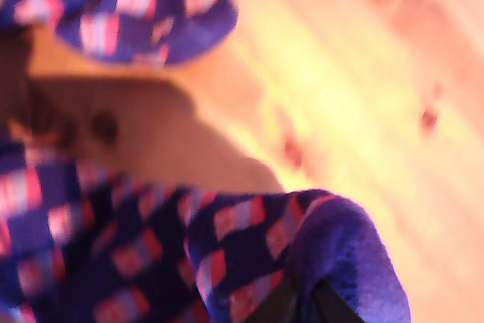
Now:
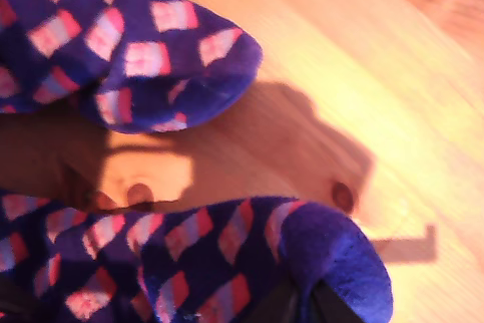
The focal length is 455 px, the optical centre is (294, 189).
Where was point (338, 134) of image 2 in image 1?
[295, 98]
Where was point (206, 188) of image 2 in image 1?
[173, 127]
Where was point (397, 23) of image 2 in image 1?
[353, 12]
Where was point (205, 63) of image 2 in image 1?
[189, 14]
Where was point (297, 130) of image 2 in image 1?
[260, 89]
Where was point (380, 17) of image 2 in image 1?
[340, 4]
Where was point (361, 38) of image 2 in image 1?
[322, 19]
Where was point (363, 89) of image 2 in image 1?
[320, 63]
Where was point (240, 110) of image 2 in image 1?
[212, 62]
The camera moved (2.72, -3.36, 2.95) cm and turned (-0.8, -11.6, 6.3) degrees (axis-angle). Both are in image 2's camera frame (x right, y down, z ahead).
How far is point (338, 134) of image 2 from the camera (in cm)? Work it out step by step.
Match in image 1: (295, 98)
Lens distortion: small
Corrected for the turn = (295, 98) rotated by (0.8, 11.6, -6.3) degrees = (378, 85)
Parallax in y = 85 − 134 = -49 px
Pixels from centre = 85 − 189 = -104 px
Depth = (focal length × move down − pixels from centre × move ahead) ÷ parallax = (455 × (-3.36) − (-104) × 2.95) ÷ (-49) = (-1528.8 − (-306.8)) ÷ (-49) = -1222 ÷ (-49) = 24.9 cm
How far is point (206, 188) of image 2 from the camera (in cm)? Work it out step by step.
Match in image 1: (173, 127)
Lens distortion: small
Corrected for the turn = (173, 127) rotated by (0.8, 11.6, -6.3) degrees = (261, 131)
Parallax in y = 131 − 188 = -57 px
Pixels from centre = 131 − 189 = -58 px
Depth = (focal length × move down − pixels from centre × move ahead) ÷ parallax = (455 × (-3.36) − (-58) × 2.95) ÷ (-57) = (-1528.8 − (-171.1)) ÷ (-57) = -1357.7 ÷ (-57) = 23.8 cm
